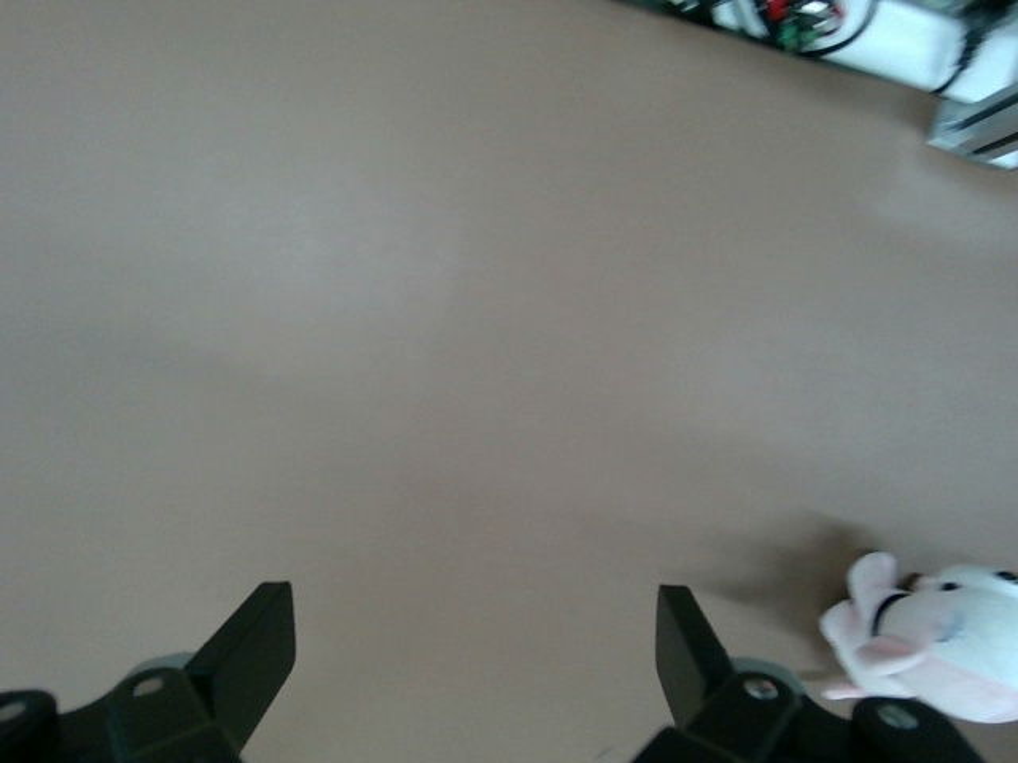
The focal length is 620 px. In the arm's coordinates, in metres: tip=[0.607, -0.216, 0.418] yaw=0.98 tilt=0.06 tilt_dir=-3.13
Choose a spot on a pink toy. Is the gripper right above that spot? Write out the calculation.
Pink toy: pixel (939, 644)
Where the gripper would land: (518, 435)
Gap right in the picture ≈ 0.297 m
Gap up in the picture ≈ -0.133 m
Picture right, in the arm's axes = (cos(yaw), sin(yaw)) = (cos(0.98), sin(0.98)) = (0.557, 0.830)
Picture up, in the arm's axes = (-sin(yaw), cos(yaw)) = (-0.830, 0.557)
Move = gap right × picture right + gap up × picture up = 0.297 × (0.557, 0.830) + (-0.133) × (-0.830, 0.557) = (0.276, 0.172) m
Target = tip + move = (0.607, -0.216) + (0.276, 0.172) = (0.883, -0.044) m
Length of the move = √(0.276² + 0.172²) = 0.325 m
Lined up (within 0.02 m)? 0.325 ≥ 0.02, so no
